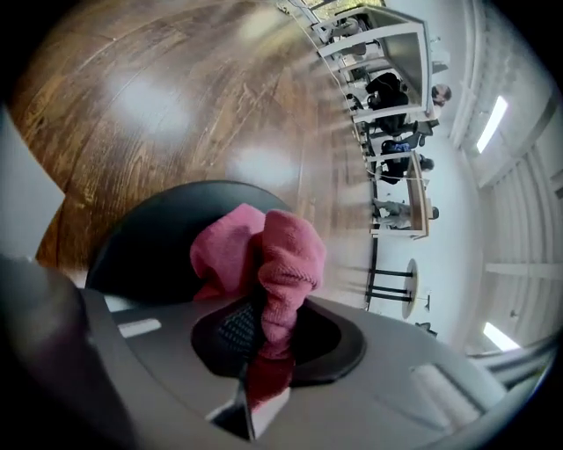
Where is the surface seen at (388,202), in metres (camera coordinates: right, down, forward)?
(1.885, -0.336, 1.997)

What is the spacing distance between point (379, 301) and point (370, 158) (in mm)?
2892

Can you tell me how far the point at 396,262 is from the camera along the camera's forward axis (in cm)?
225.2

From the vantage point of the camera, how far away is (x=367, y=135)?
4.227ft

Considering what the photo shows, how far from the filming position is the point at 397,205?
190.1cm

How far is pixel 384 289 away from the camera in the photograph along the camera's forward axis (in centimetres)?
191.9

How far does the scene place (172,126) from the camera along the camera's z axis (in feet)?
0.31

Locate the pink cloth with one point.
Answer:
(274, 254)

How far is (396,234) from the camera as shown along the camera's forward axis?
1.34m

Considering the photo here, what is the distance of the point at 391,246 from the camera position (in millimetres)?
2381

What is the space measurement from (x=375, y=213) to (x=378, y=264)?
1.18 m

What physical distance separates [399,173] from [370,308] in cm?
283.5

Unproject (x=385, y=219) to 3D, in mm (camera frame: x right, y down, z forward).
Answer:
(1798, -36, 1983)

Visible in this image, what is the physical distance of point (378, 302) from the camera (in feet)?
7.51

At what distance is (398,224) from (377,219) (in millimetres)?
374
